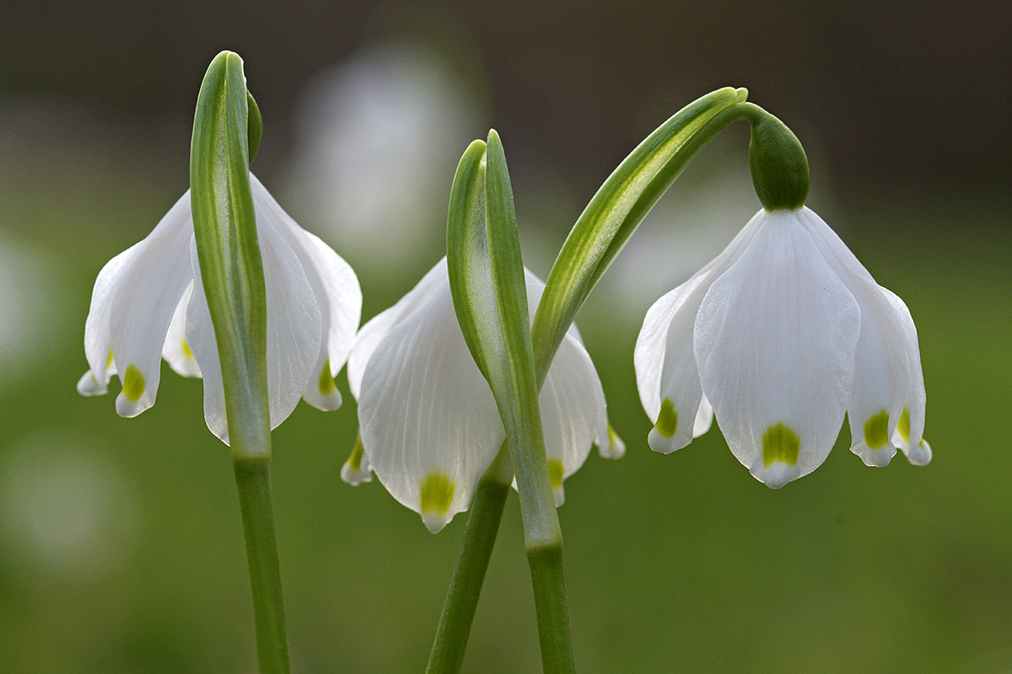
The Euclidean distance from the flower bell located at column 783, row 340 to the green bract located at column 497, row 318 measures 1 inch.
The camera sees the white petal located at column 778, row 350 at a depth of 5 inches.
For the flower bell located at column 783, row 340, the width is 1 inch.
